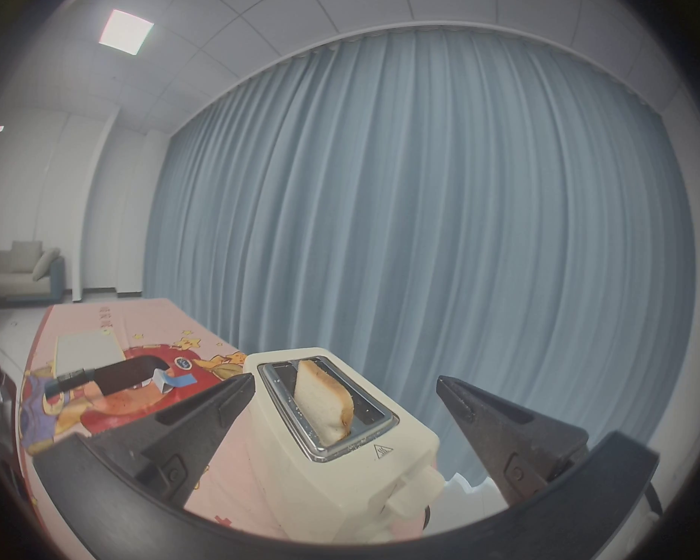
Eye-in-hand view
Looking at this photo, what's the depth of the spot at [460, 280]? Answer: 70.1 centimeters
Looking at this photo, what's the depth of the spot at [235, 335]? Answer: 118.5 centimeters
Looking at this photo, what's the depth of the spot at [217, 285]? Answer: 127.8 centimeters
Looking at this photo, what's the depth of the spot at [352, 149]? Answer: 87.1 centimeters
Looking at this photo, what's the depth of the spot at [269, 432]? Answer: 12.8 centimeters
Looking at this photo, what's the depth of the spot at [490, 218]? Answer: 66.0 centimeters
